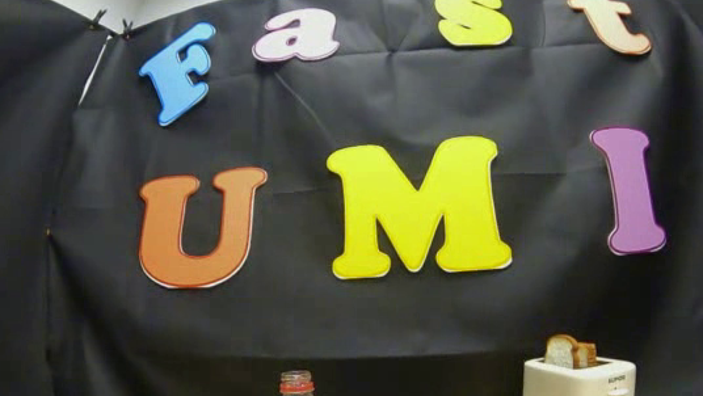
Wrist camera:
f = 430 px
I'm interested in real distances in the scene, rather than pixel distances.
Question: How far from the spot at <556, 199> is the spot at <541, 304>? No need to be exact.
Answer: approximately 21 cm

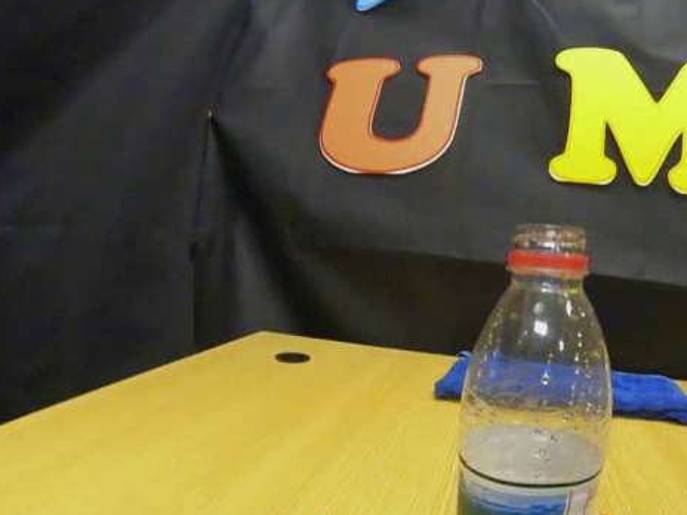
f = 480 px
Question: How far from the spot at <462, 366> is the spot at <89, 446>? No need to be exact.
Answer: approximately 44 cm

